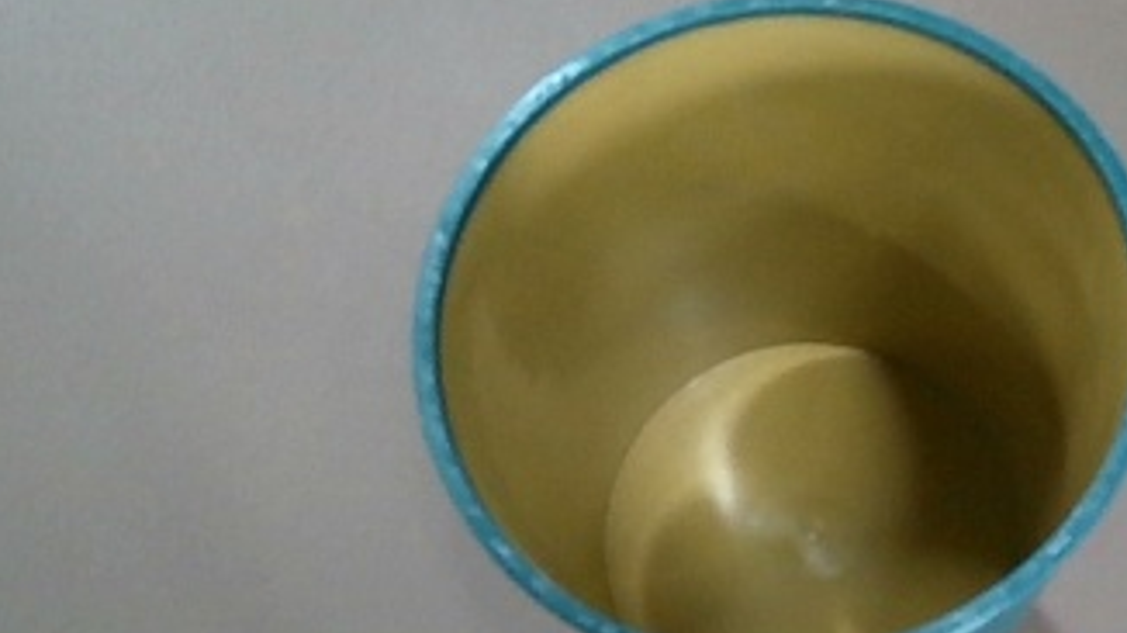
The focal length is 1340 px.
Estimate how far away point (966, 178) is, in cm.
17.9
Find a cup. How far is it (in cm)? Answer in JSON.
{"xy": [789, 302], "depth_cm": 22.2}
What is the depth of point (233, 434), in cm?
30.1
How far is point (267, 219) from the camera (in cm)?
32.4
